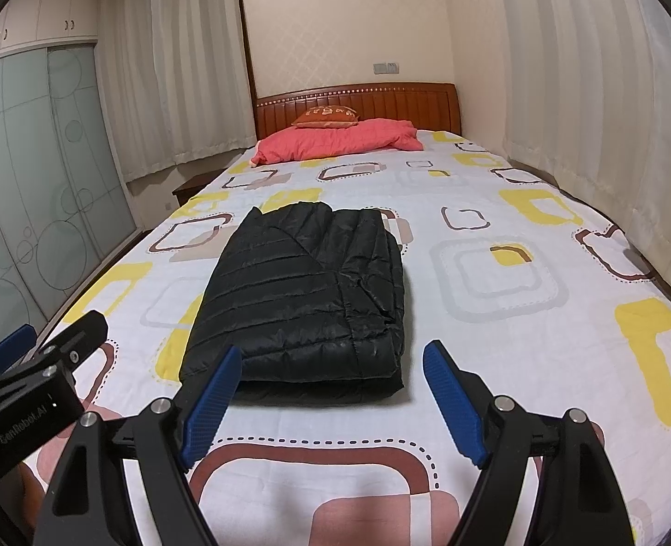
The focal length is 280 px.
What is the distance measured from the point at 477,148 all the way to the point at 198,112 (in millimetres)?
1887

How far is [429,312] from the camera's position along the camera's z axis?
0.410 meters

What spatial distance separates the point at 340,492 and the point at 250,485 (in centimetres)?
9.1

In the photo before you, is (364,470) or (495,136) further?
(495,136)

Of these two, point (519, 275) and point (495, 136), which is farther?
point (495, 136)

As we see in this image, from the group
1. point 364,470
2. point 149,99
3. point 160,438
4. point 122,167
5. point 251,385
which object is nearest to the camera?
point 160,438

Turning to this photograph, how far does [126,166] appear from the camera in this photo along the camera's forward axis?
1904mm

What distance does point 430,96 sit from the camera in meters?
1.596

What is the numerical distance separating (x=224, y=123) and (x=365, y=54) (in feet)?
3.681

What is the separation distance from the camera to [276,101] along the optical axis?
169.8 centimetres

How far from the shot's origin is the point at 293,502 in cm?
20.4

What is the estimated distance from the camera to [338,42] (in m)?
1.475

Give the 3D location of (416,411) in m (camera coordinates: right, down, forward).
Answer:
(0.090, 0.153, 0.280)

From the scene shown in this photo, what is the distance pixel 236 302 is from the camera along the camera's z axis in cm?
32.4

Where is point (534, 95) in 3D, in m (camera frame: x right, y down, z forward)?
(0.747, -0.667, 0.711)

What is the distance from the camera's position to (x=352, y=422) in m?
0.278

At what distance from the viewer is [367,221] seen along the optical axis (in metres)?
0.441

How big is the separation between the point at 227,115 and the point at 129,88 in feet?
3.351

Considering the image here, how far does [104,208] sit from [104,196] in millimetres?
111

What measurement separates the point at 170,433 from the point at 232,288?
290 millimetres

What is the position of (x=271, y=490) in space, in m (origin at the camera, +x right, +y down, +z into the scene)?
(-0.063, 0.214, 0.215)

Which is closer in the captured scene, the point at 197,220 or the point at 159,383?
the point at 159,383

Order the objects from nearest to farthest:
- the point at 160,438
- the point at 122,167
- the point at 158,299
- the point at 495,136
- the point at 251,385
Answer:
the point at 160,438 → the point at 251,385 → the point at 158,299 → the point at 495,136 → the point at 122,167
